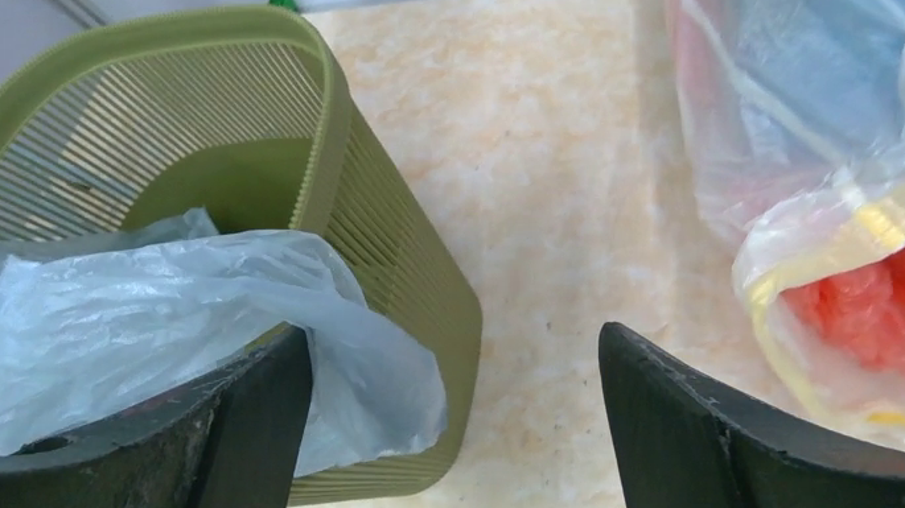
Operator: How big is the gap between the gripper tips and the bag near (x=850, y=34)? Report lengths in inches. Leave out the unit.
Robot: 10.4
